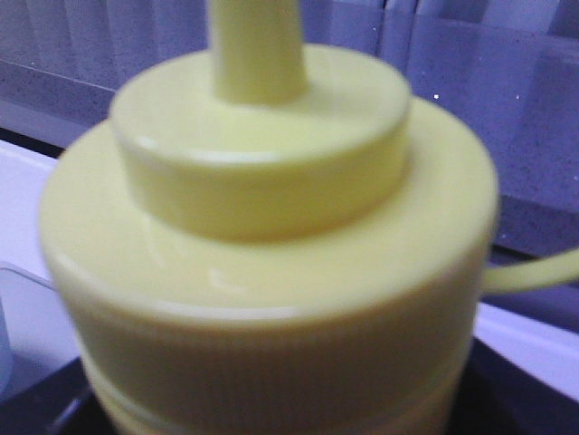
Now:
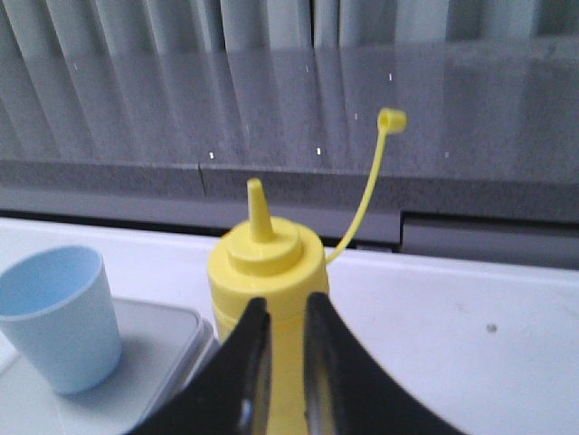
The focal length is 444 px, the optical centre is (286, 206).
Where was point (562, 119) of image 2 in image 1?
out of view
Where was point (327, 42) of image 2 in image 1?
[401, 3]
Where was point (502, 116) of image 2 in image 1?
out of view
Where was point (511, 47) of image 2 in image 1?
out of view
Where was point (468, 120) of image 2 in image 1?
out of view
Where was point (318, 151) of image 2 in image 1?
hidden
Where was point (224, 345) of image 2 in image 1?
on the gripper
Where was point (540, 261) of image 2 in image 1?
out of view
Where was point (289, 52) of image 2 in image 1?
[354, 5]
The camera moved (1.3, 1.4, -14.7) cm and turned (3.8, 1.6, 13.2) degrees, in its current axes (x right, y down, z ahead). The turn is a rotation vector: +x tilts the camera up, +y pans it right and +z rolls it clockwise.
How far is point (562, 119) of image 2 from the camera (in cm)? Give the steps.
Same point in image 1: out of view, so can't triangulate
Depth ≈ 51.9 cm
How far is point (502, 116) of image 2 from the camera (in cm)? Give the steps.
Same point in image 1: out of view, so can't triangulate
Depth ≈ 54.4 cm
